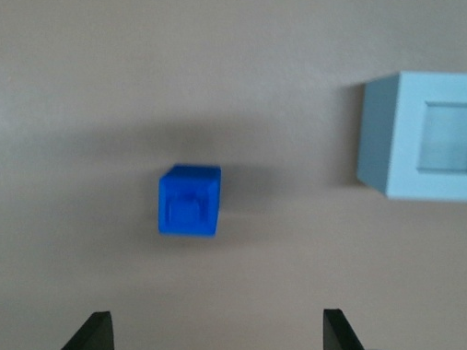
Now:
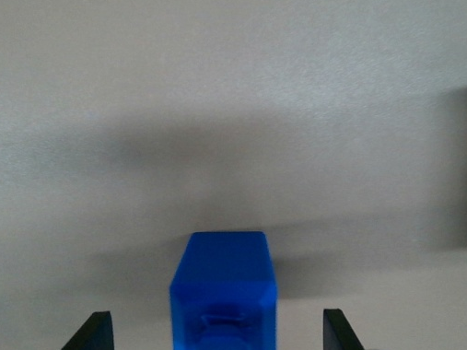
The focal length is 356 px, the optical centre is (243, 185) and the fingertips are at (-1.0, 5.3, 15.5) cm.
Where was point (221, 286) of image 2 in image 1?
[188, 181]
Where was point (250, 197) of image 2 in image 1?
[213, 144]
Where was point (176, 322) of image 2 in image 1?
[161, 198]
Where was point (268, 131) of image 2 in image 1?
[227, 103]
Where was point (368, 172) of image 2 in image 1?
[287, 133]
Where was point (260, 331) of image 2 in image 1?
[207, 206]
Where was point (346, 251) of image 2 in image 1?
[270, 185]
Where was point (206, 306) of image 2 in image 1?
[179, 191]
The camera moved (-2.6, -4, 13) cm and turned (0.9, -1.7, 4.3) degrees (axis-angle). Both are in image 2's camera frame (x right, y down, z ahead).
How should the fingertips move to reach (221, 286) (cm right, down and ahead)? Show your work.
Same point in image 1: (188, 181)
Lens distortion: small
With the camera's turn undone = (188, 181) rotated by (-0.9, 1.7, -4.3) degrees = (199, 190)
Shift in y = 190 - 286 = -96 px
Pixels from centre = 190 - 185 = 5 px
Depth = (focal length × move down - pixels from centre × move ahead) / shift = (356 × (-4) - 5 × 13) / (-96) = (-1424 - 65) / (-96) = -1489 / (-96) = 15.5 cm
Right of the camera = (x - centre x) × depth / focal length = (221 - 243) × 15.5 / 356 = -1.0 cm
Down from the camera = (y - centre y) × depth / focal length = (286 - 185) × 15.5 / 356 = 4.4 cm
From the fingertips = (right, down, depth) - fingertips = (-1.0, 4.4, 15.5) - (-1.0, 5.3, 15.5) = (0.0, -0.9, 0.0) cm
Between the fingers? yes
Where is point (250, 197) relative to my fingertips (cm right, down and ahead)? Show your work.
Same point in image 1: (213, 144)
Lens distortion: small
With the camera's turn undone = (213, 144) rotated by (-0.9, 1.7, -4.3) degrees = (221, 152)
Shift in y = 152 - 197 = -45 px
Pixels from centre = 152 - 185 = -33 px
Depth = (focal length × move down - pixels from centre × move ahead) / shift = (356 × (-4) - (-33) × 13) / (-45) = (-1424 - (-429)) / (-45) = -995 / (-45) = 22.1 cm
Right of the camera = (x - centre x) × depth / focal length = (250 - 243) × 22.1 / 356 = 0.4 cm
Down from the camera = (y - centre y) × depth / focal length = (197 - 185) × 22.1 / 356 = 0.7 cm
From the fingertips = (right, down, depth) - fingertips = (0.4, 0.7, 22.1) - (-1.0, 5.3, 15.5) = (1.4, -4.6, 6.6) cm
Between the fingers? no
